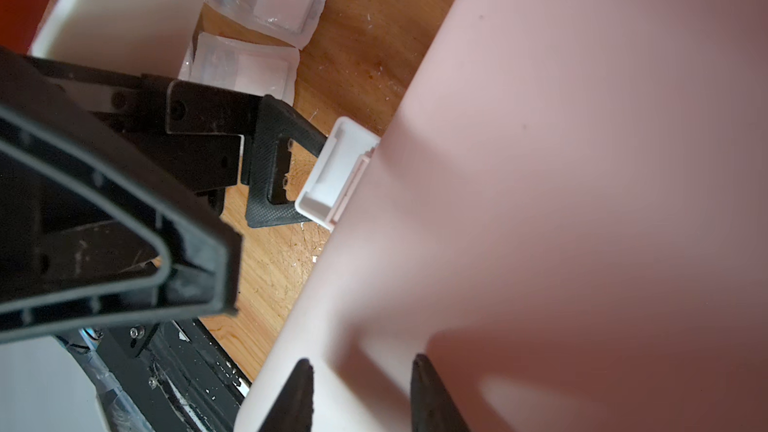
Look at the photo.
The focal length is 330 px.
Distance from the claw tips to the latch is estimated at 0.063 m.
